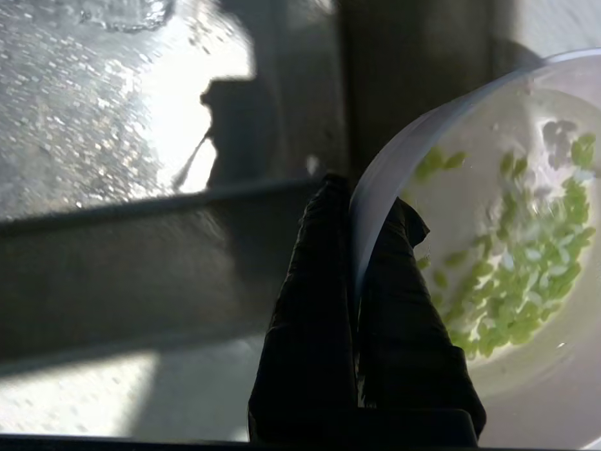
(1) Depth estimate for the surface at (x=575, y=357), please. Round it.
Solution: 0.15 m.
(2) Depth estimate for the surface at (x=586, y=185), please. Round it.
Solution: 0.15 m.
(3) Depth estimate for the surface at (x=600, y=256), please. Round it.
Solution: 0.15 m.
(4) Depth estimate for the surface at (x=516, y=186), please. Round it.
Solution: 0.14 m.
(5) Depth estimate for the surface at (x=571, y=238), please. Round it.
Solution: 0.15 m.
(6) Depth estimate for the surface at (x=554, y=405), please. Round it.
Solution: 0.15 m.
